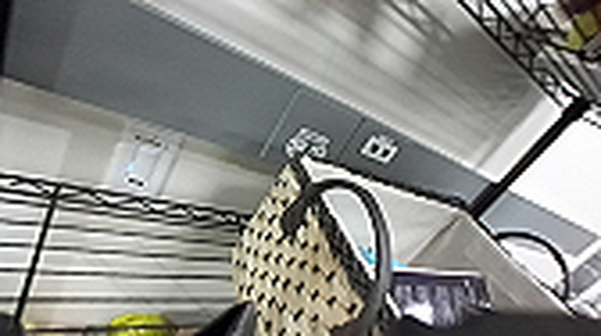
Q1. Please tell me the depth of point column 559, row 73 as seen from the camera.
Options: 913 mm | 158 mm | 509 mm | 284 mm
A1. 509 mm

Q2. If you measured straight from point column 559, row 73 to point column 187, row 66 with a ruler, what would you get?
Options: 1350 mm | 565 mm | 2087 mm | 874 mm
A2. 565 mm

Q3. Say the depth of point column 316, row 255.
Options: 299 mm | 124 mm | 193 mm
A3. 299 mm

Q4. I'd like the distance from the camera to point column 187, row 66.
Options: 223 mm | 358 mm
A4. 358 mm

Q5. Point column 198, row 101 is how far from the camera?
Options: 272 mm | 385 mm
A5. 385 mm

